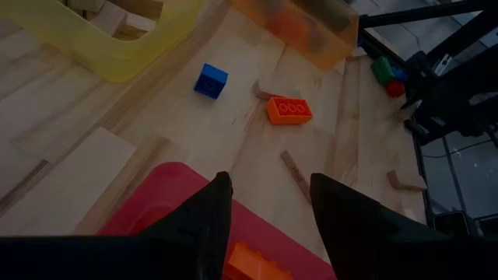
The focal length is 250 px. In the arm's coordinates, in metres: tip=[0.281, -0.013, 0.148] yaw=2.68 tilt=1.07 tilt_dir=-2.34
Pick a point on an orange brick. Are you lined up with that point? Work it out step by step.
Orange brick: at (289, 110)
Spot straight below the gripper: (179, 256)
Offset right in the image ≈ 0.114 m
Offset up in the image ≈ 0.195 m
Image right, in the arm's axes = (cos(yaw), sin(yaw)) = (cos(2.68), sin(2.68)) = (-0.895, 0.445)
Image up, in the arm's axes = (-sin(yaw), cos(yaw)) = (-0.445, -0.895)
Move = offset right × image right + offset up × image up = 0.114 × (-0.895, 0.445) + 0.195 × (-0.445, -0.895) = (-0.189, -0.124) m
Goal = tip + move = (0.281, -0.013) + (-0.189, -0.124) = (0.092, -0.137) m
Length of the move = √((-0.189)² + (-0.124)²) = 0.226 m
Lined up (within 0.02 m)? 0.226 ≥ 0.02, so no
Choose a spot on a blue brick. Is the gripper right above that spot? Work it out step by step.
Blue brick: at (210, 82)
Spot straight below the gripper: (179, 256)
Offset right in the image ≈ -0.003 m
Offset up in the image ≈ 0.191 m
Image right, in the arm's axes = (cos(yaw), sin(yaw)) = (cos(2.68), sin(2.68)) = (-0.895, 0.445)
Image up, in the arm's axes = (-sin(yaw), cos(yaw)) = (-0.445, -0.895)
Move = offset right × image right + offset up × image up = -0.003 × (-0.895, 0.445) + 0.191 × (-0.445, -0.895) = (-0.082, -0.172) m
Goal = tip + move = (0.281, -0.013) + (-0.082, -0.172) = (0.199, -0.185) m
Length of the move = √((-0.082)² + (-0.172)²) = 0.191 m
Lined up (within 0.02 m)? 0.191 ≥ 0.02, so no
